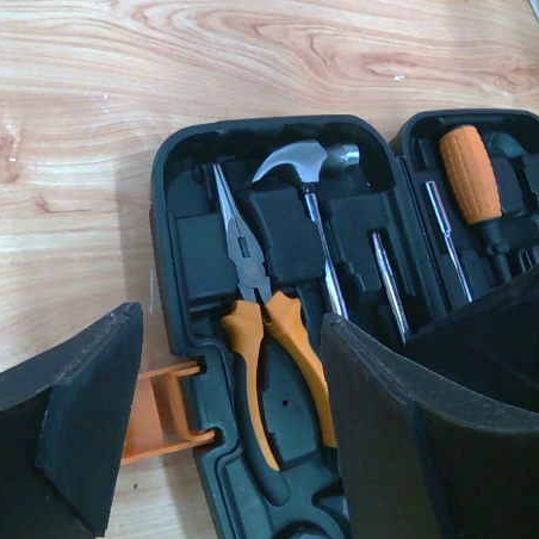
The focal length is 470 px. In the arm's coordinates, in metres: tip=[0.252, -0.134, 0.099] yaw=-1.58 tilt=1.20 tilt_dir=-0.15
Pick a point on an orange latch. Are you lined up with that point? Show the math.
Orange latch: pixel (158, 427)
Going straight down, the gripper lands at: (185, 340)
Offset right in the picture ~ -0.005 m
Offset up in the picture ~ -0.036 m
Picture right, in the arm's axes = (cos(yaw), sin(yaw)) = (cos(-1.58), sin(-1.58)) = (-0.009, -1.000)
Picture up, in the arm's axes = (-sin(yaw), cos(yaw)) = (1.000, -0.009)
Move = offset right * picture right + offset up * picture up = -0.005 * (-0.009, -1.000) + (-0.036) * (1.000, -0.009) = (-0.036, 0.005) m
Target = tip + move = (0.252, -0.134) + (-0.036, 0.005) = (0.216, -0.129) m
Length of the move = sqrt((-0.036)**2 + 0.005**2) = 0.036 m
Lined up (within 0.02 m)? 0.036 >= 0.02, so no
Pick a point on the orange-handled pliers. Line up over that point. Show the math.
Orange-handled pliers: pixel (242, 323)
Going straight down, the gripper lands at: (185, 340)
Offset right in the picture ~ 0.028 m
Offset up in the picture ~ 0.011 m
Picture right, in the arm's axes = (cos(yaw), sin(yaw)) = (cos(-1.58), sin(-1.58)) = (-0.009, -1.000)
Picture up, in the arm's axes = (-sin(yaw), cos(yaw)) = (1.000, -0.009)
Move = offset right * picture right + offset up * picture up = 0.028 * (-0.009, -1.000) + 0.011 * (1.000, -0.009) = (0.011, -0.028) m
Target = tip + move = (0.252, -0.134) + (0.011, -0.028) = (0.263, -0.162) m
Length of the move = sqrt(0.011**2 + (-0.028)**2) = 0.030 m
Lined up already (within 0.02 m)? 0.030 >= 0.02, so no
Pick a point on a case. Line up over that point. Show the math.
Case: pixel (295, 505)
Going straight down, the gripper lands at: (185, 340)
Offset right in the picture ~ 0.063 m
Offset up in the picture ~ -0.069 m
Picture right, in the arm's axes = (cos(yaw), sin(yaw)) = (cos(-1.58), sin(-1.58)) = (-0.009, -1.000)
Picture up, in the arm's axes = (-sin(yaw), cos(yaw)) = (1.000, -0.009)
Move = offset right * picture right + offset up * picture up = 0.063 * (-0.009, -1.000) + (-0.069) * (1.000, -0.009) = (-0.070, -0.062) m
Target = tip + move = (0.252, -0.134) + (-0.070, -0.062) = (0.182, -0.196) m
Length of the move = sqrt((-0.070)**2 + (-0.062)**2) = 0.094 m
Lined up already (within 0.02 m)? 0.094 >= 0.02, so no
